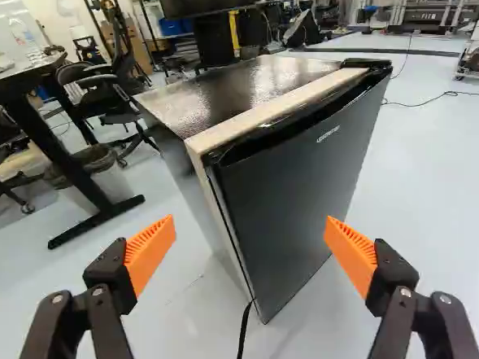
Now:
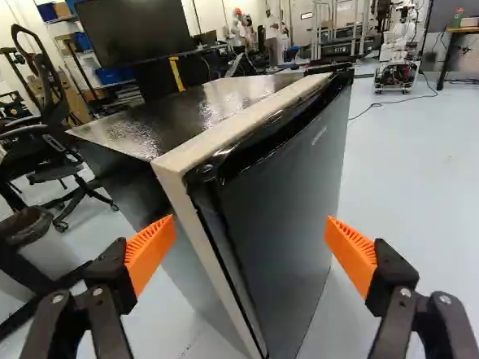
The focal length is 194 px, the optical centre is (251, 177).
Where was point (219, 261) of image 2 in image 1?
[222, 215]
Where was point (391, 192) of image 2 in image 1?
[427, 196]
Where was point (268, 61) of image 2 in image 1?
[337, 21]
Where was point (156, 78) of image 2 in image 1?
[213, 33]
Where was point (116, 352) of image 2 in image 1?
on the gripper
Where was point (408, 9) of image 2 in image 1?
out of view
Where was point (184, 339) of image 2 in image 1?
[200, 269]
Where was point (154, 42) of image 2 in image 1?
out of view
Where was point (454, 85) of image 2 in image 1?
out of view
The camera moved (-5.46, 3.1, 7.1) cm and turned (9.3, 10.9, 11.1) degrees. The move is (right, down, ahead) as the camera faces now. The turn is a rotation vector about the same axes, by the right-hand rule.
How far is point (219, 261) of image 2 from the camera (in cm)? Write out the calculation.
Match in image 1: (222, 215)
Lens distortion: small
Without the rotation = (222, 215) rotated by (-9.3, -10.9, -11.1) degrees = (192, 261)
Disparity in x = 192 − 219 = -27 px
Pixels from centre = 192 − 251 = -59 px
Depth = (focal length × move right − pixels from centre × move ahead) / disparity = (194 × (-5.46) − (-59) × 7.1) / (-27) = (-1059.24 − (-418.9)) / (-27) = -640.34 / (-27) = 23.7 cm
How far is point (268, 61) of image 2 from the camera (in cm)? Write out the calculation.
Match in image 1: (337, 21)
Lens distortion: small
Without the rotation = (337, 21) rotated by (-9.3, -10.9, -11.1) degrees = (266, 65)
Disparity in y = 65 − 61 = 4 px, too small to triangulate
Depth ≈ 722.8 cm
